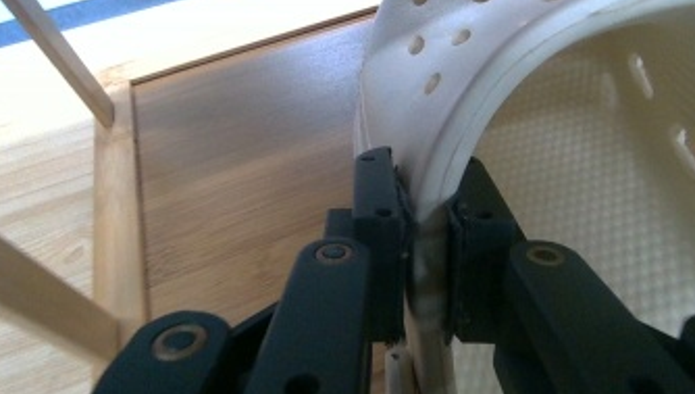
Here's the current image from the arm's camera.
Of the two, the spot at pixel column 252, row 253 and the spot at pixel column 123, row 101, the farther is the spot at pixel column 123, row 101.
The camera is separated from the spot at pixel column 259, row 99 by 10 in.
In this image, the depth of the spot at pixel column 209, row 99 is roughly 10 in.
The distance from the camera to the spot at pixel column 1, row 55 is 12 in.
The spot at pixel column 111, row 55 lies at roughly 12 in from the camera.
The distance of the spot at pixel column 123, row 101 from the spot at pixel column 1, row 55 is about 5 in.
